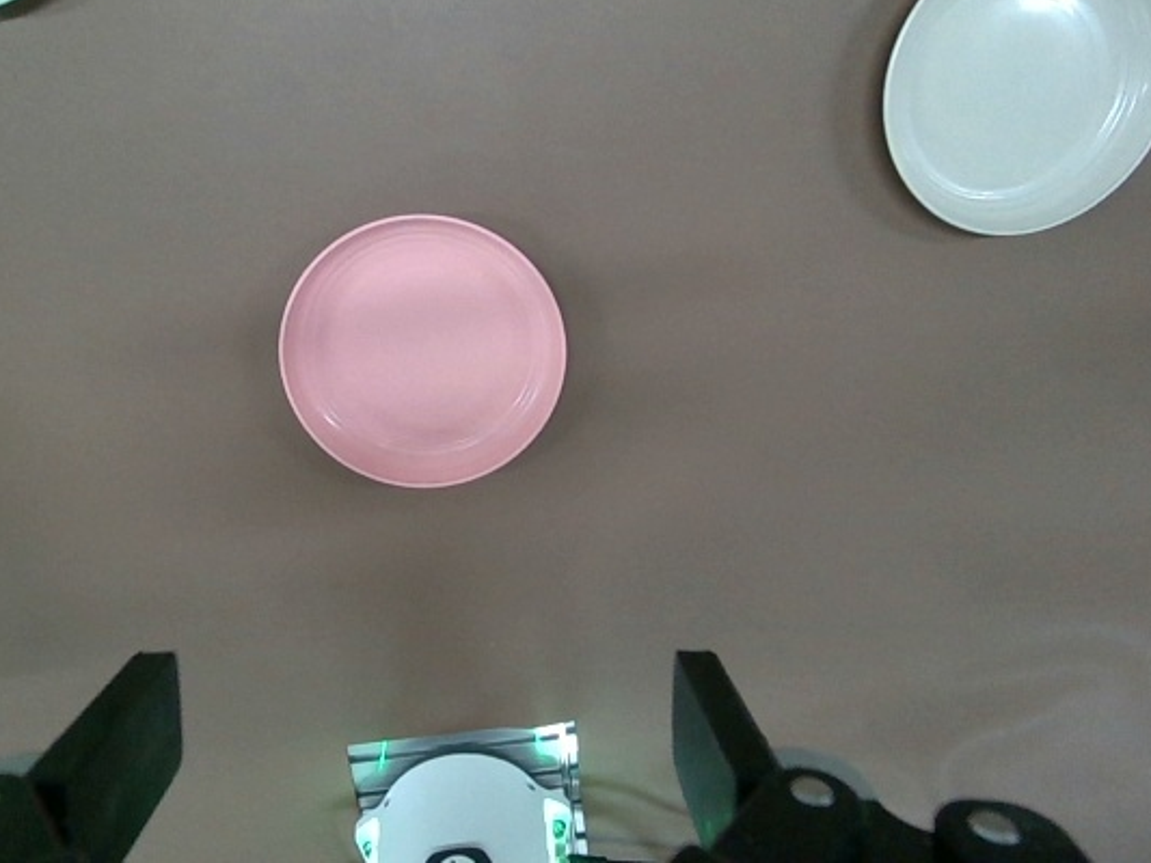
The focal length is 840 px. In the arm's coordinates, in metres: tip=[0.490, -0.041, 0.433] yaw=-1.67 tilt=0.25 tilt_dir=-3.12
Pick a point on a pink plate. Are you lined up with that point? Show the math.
Pink plate: pixel (422, 352)
Spot straight below the gripper: (446, 240)
Gap right in the picture: about -0.019 m
Gap up in the picture: about -0.081 m
Picture right, in the arm's axes = (cos(yaw), sin(yaw)) = (cos(-1.67), sin(-1.67)) = (-0.099, -0.995)
Picture up, in the arm's axes = (-sin(yaw), cos(yaw)) = (0.995, -0.099)
Move = gap right * picture right + gap up * picture up = -0.019 * (-0.099, -0.995) + (-0.081) * (0.995, -0.099) = (-0.079, 0.027) m
Target = tip + move = (0.490, -0.041) + (-0.079, 0.027) = (0.411, -0.014) m
Distance to move = sqrt((-0.079)^2 + 0.027^2) = 0.083 m
Lined up (within 0.02 m)? 0.083 >= 0.02, so no
